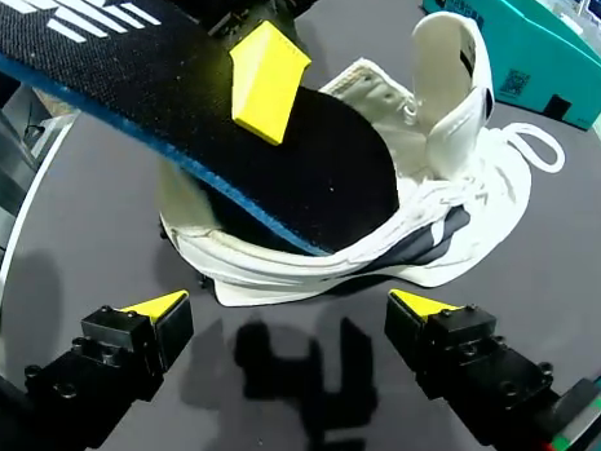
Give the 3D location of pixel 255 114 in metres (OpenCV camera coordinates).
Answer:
(-0.014, -0.035, 0.080)

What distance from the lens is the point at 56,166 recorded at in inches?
10.32

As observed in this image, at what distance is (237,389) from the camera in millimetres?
165

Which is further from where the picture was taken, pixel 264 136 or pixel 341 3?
pixel 341 3

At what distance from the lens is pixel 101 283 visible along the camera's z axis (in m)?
0.197

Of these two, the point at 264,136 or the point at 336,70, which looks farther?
the point at 336,70

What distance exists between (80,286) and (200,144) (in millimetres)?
234

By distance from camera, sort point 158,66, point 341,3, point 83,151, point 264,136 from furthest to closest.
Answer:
point 341,3 > point 83,151 > point 264,136 > point 158,66

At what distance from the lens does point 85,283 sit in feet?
0.642

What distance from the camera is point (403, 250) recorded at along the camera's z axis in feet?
0.449

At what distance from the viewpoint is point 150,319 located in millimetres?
78

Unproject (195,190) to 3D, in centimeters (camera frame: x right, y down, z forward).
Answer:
(-4.5, -1.5, 11.2)

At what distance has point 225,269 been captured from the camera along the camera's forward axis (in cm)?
13.0

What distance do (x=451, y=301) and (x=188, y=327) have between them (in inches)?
7.29

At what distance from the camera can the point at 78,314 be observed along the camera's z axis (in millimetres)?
183

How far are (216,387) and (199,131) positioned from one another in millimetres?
176

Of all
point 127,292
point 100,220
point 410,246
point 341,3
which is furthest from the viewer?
point 341,3

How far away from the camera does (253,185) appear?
3.25 inches

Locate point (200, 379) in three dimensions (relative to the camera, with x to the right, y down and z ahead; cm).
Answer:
(-7.0, 11.4, 16.8)

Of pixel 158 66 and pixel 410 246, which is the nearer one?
pixel 158 66

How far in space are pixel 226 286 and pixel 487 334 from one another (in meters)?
0.151

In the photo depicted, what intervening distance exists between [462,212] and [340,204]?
0.295 feet

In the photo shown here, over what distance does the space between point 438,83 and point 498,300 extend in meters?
0.182
